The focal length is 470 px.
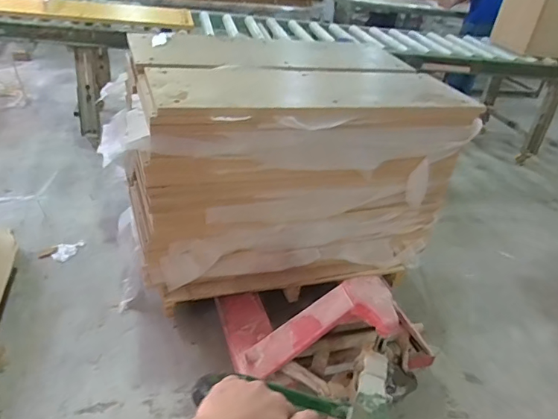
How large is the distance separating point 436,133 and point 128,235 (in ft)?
3.994

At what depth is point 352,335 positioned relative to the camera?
1485mm

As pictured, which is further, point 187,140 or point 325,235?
point 325,235

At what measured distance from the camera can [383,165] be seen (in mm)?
1695

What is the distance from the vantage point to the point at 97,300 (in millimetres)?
1802

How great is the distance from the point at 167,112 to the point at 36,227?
1.198 metres

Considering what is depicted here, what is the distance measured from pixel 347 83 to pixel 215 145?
677 millimetres

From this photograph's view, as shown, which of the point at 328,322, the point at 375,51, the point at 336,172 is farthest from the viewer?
the point at 375,51

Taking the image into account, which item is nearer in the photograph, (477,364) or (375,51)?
(477,364)

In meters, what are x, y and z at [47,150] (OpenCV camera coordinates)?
(-1.301, -0.329, 2.600)

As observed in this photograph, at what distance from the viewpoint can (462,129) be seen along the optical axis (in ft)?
5.664

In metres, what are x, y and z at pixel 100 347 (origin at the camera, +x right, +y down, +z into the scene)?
(-0.622, 0.483, 1.622)

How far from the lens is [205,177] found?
1.502 meters

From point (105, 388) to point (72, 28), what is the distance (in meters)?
1.825

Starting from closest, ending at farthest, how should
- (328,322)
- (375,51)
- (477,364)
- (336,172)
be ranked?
(328,322) < (336,172) < (477,364) < (375,51)

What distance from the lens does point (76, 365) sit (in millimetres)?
1562

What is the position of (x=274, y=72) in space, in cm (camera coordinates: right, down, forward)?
(-1.7, -51.8, 178.0)

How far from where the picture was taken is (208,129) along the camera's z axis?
139.3 centimetres

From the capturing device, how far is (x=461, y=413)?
1.687 m

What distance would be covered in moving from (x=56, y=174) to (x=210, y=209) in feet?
4.415

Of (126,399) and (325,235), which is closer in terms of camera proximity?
(126,399)

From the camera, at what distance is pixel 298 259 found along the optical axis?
1.800 m

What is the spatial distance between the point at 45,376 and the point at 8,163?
52.53 inches
